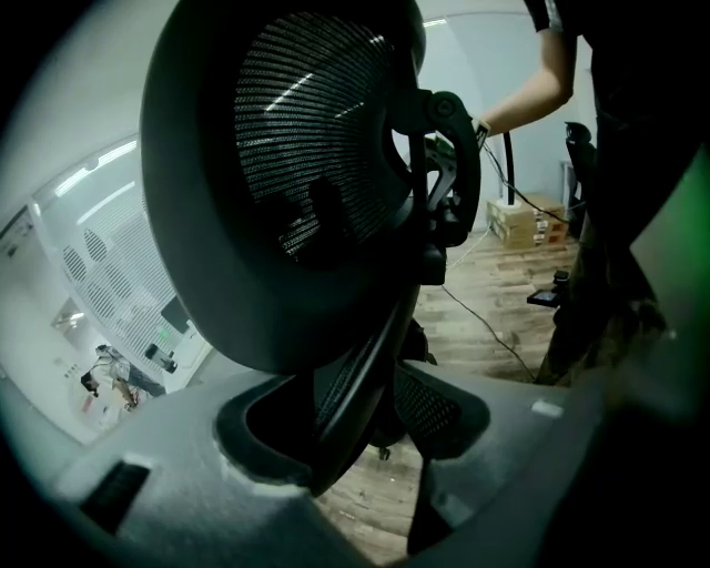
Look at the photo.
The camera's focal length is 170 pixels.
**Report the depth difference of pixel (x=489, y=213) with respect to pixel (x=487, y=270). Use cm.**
~23cm

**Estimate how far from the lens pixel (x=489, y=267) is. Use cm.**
~124cm

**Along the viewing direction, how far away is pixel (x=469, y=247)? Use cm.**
~151cm

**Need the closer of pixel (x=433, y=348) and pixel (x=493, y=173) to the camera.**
pixel (x=433, y=348)

